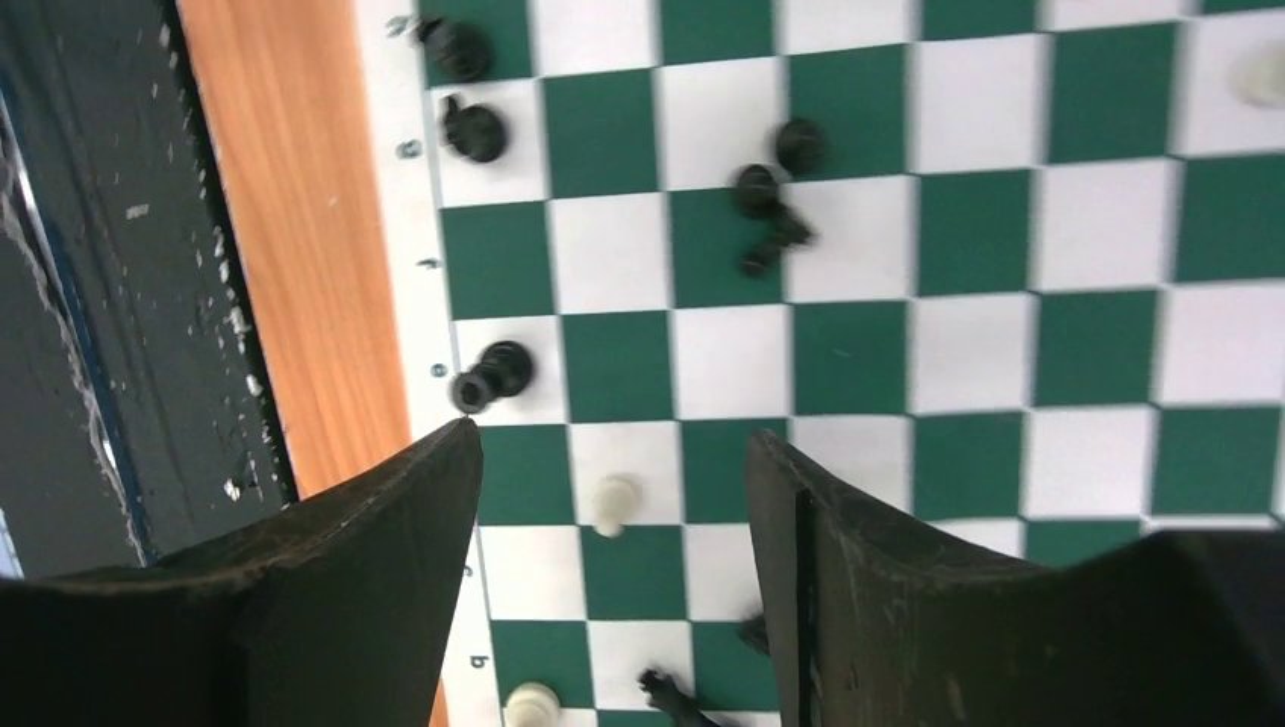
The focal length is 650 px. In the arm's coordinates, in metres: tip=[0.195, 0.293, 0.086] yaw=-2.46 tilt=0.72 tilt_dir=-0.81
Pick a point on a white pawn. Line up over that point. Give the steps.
White pawn: at (617, 492)
Where the gripper would land: (636, 382)
Offset right in the picture ≈ -0.006 m
Offset up in the picture ≈ -0.038 m
Picture right, in the arm's axes = (cos(yaw), sin(yaw)) = (cos(-2.46), sin(-2.46)) = (-0.777, -0.630)
Picture up, in the arm's axes = (-sin(yaw), cos(yaw)) = (0.630, -0.777)
Move = offset right · picture right + offset up · picture up = -0.006 · (-0.777, -0.630) + (-0.038) · (0.630, -0.777) = (-0.019, 0.033) m
New position = tip + move = (0.195, 0.293) + (-0.019, 0.033) = (0.176, 0.326) m
Distance to move = √((-0.019)² + 0.033²) = 0.038 m
Lined up to begin with (within 0.02 m)? 0.038 ≥ 0.02, so no
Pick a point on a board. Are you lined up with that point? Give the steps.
Board: at (1009, 347)
Where the gripper would land: (636, 382)
Offset right in the picture ≈ 0.117 m
Offset up in the picture ≈ 0.012 m
Picture right, in the arm's axes = (cos(yaw), sin(yaw)) = (cos(-2.46), sin(-2.46)) = (-0.777, -0.630)
Picture up, in the arm's axes = (-sin(yaw), cos(yaw)) = (0.630, -0.777)
Move = offset right · picture right + offset up · picture up = 0.117 · (-0.777, -0.630) + 0.012 · (0.630, -0.777) = (-0.083, -0.083) m
New position = tip + move = (0.195, 0.293) + (-0.083, -0.083) = (0.112, 0.210) m
Distance to move = √((-0.083)² + (-0.083)²) = 0.117 m
Lined up (within 0.02 m)? 0.117 ≥ 0.02, so no
